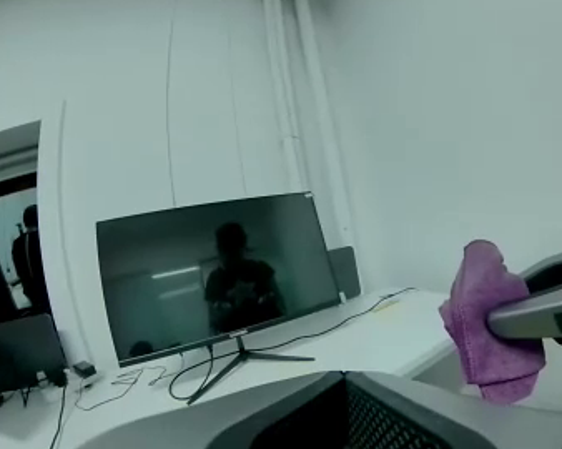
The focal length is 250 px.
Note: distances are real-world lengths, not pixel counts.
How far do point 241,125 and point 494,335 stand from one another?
1.261 metres

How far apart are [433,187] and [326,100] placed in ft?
2.415

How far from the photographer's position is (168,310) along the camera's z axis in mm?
618

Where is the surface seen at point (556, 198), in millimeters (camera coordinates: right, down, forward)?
(839, -108, 488)

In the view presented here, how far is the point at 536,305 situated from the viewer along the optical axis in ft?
0.373

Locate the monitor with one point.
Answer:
(216, 275)

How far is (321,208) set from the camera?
123.6 centimetres

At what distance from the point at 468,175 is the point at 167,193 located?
1.204 meters

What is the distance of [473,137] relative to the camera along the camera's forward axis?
72.9 cm

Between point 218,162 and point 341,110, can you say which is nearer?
point 218,162

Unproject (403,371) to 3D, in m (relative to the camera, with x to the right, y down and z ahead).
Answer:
(0.257, 0.330, 0.452)

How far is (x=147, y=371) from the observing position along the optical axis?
0.773m

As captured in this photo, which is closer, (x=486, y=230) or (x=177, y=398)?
(x=177, y=398)

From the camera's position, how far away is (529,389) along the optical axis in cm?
11.8

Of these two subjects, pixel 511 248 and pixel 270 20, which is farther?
pixel 270 20

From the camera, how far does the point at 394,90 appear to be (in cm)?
102.2

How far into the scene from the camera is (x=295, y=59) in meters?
1.347

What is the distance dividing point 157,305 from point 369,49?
1432mm
